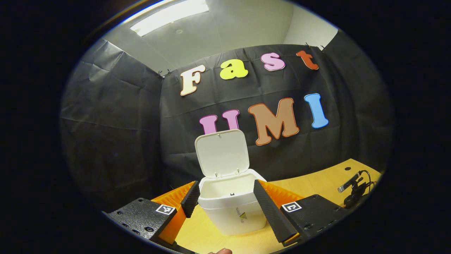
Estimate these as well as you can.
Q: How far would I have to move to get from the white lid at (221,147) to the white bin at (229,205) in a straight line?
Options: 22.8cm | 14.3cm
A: 22.8cm
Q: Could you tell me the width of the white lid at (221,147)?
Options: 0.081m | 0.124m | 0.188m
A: 0.188m
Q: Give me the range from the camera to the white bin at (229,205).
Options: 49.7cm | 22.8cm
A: 22.8cm
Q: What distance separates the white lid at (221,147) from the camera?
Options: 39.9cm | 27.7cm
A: 39.9cm
